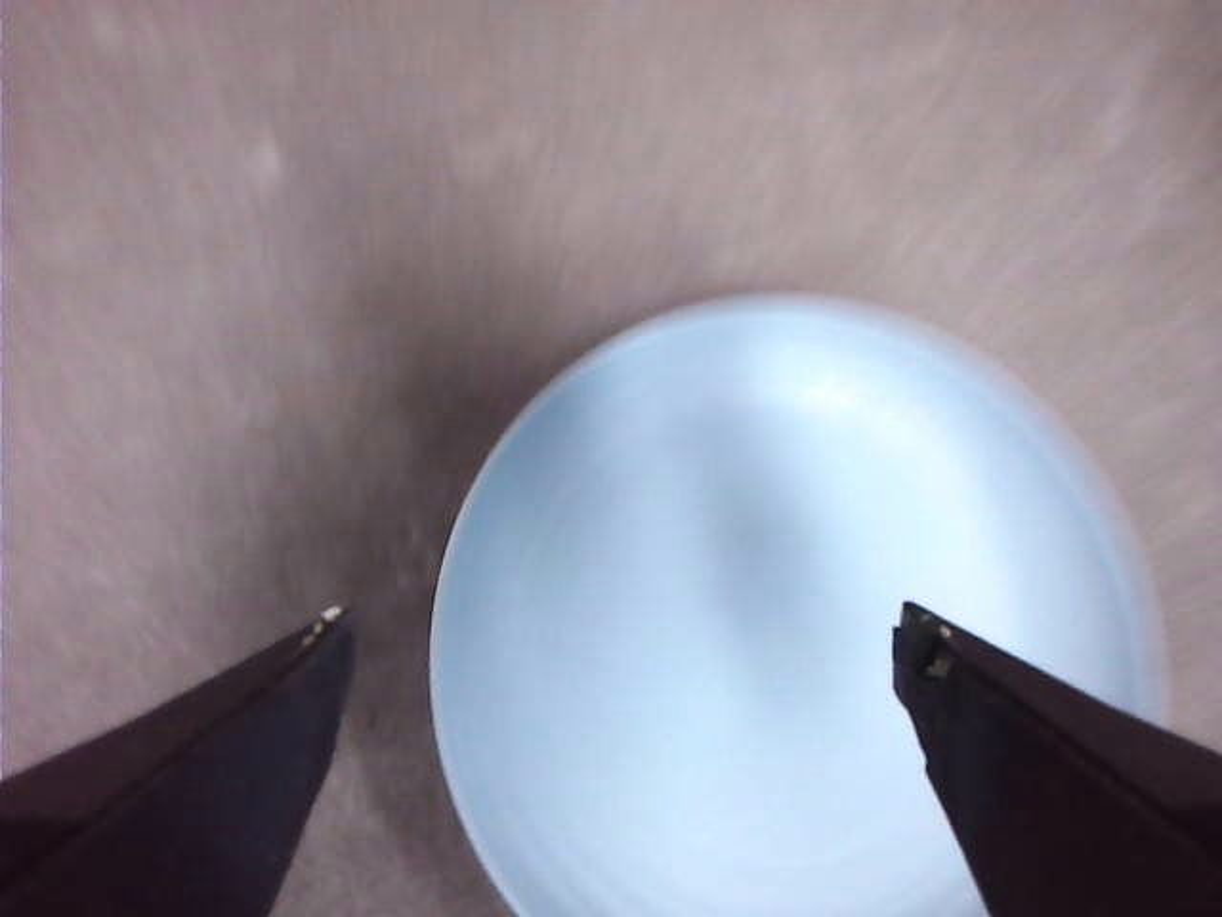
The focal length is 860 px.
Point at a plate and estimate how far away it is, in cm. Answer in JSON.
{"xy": [694, 539], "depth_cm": 26.0}
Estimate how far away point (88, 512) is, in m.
0.256
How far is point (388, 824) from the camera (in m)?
0.237
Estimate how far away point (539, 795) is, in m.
0.233
